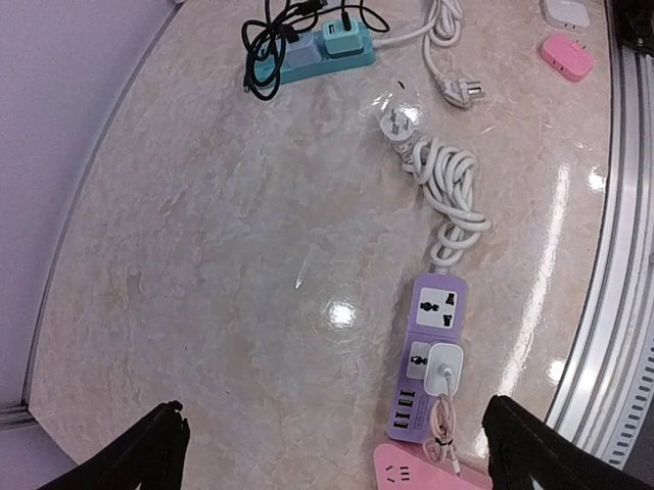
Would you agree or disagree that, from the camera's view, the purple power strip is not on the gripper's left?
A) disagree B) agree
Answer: B) agree
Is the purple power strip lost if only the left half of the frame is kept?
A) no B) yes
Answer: B) yes
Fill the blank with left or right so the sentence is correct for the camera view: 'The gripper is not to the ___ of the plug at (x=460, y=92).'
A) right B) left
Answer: A) right
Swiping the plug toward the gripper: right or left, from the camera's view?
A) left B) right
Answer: A) left
